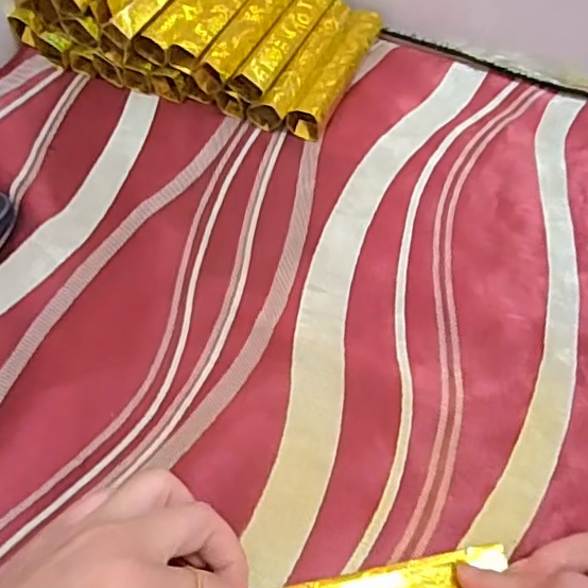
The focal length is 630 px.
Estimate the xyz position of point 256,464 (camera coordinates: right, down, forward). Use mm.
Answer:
(-17, 80, 301)

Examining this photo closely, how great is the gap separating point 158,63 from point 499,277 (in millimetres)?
270

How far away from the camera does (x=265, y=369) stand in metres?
0.327

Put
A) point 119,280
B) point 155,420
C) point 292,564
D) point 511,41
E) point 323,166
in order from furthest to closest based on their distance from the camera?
point 511,41, point 323,166, point 119,280, point 155,420, point 292,564

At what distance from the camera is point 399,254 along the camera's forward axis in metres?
0.373

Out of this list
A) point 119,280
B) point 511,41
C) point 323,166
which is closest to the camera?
point 119,280

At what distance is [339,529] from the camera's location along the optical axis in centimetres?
28.7

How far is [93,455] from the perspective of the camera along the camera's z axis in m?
0.303

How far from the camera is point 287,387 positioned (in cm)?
32.3

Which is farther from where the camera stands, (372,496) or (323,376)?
(323,376)

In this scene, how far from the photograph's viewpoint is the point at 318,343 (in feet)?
1.096

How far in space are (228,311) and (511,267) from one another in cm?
16.7

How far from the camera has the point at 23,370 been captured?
32.6cm

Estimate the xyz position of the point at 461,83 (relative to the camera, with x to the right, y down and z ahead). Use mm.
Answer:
(125, -157, 459)

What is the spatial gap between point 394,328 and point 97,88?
0.915 ft

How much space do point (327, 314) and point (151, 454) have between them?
117 millimetres

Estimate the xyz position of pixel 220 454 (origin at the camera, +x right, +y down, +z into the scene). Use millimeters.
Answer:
(-35, 76, 303)

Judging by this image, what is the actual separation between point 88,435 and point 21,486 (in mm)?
35

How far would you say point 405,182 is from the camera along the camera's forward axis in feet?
1.328

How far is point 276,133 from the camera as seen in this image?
0.430 meters

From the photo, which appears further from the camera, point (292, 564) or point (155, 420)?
point (155, 420)

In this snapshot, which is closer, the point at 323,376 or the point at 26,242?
the point at 323,376

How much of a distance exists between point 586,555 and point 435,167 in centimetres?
24.6
